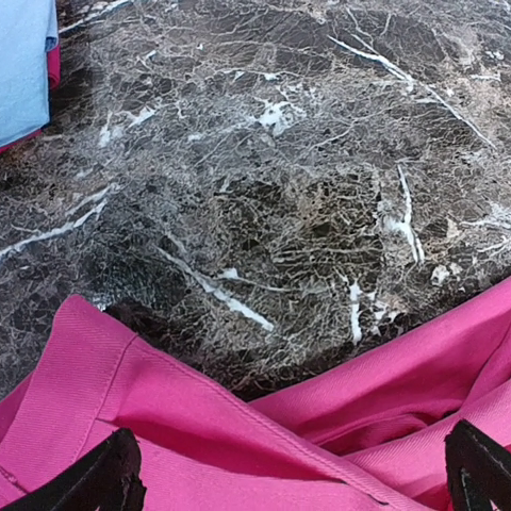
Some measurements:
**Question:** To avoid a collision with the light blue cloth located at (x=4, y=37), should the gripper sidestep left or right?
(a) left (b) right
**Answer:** b

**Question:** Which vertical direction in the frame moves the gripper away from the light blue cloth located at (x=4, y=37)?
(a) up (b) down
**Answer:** b

